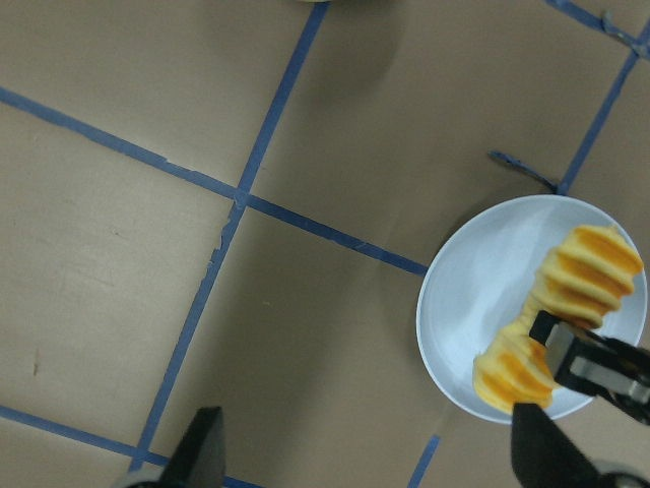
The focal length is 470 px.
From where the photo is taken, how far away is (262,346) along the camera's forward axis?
15.98 inches

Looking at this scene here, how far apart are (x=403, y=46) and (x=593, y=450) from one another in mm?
419

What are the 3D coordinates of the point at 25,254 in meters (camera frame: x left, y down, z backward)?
(0.243, 0.009, -0.374)

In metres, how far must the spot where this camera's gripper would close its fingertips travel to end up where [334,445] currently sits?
0.296

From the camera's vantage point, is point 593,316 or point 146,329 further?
point 146,329

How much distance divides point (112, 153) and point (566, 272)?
35.2cm

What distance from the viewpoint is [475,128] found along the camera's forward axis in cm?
39.0

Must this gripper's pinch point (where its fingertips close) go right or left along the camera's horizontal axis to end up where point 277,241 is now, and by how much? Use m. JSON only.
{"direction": "left", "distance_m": 0.055}

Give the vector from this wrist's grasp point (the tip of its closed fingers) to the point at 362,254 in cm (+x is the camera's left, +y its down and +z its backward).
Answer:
(-1.6, -4.9, -24.0)

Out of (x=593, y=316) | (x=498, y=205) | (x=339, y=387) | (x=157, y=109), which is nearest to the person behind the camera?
(x=593, y=316)

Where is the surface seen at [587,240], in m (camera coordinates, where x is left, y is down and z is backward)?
(-0.185, -0.002, -0.336)

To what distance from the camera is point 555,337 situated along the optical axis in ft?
0.951

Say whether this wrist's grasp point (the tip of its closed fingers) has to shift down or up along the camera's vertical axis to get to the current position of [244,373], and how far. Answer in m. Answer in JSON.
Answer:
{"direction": "down", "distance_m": 0.055}

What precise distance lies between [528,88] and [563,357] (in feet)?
0.752

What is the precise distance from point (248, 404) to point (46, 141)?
27.0 cm

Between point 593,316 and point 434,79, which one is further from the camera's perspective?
point 434,79

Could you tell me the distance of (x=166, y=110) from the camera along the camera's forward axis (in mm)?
365

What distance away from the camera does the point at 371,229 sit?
397 millimetres

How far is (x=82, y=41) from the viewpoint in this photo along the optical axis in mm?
352

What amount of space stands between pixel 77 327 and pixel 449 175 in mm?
334

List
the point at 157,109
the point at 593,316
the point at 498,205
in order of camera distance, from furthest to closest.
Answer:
the point at 498,205, the point at 157,109, the point at 593,316

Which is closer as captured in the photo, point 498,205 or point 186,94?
point 186,94

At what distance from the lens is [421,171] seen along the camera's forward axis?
392 millimetres

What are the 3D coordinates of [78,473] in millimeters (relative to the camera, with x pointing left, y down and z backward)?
(220, 202, -410)

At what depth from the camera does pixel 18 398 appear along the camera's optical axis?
0.394 m

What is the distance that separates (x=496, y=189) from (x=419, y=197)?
0.067 meters

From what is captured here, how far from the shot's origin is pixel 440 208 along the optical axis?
0.399 m
